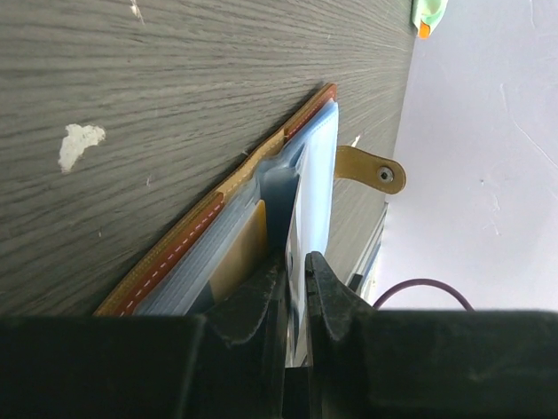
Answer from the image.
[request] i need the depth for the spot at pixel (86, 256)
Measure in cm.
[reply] 7.5 centimeters
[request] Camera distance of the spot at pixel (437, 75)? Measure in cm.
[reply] 51.3 centimeters
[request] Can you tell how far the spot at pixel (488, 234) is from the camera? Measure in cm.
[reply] 56.3 centimeters
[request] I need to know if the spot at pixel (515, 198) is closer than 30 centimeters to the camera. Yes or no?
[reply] no
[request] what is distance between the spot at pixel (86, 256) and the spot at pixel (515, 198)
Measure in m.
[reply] 0.591 meters
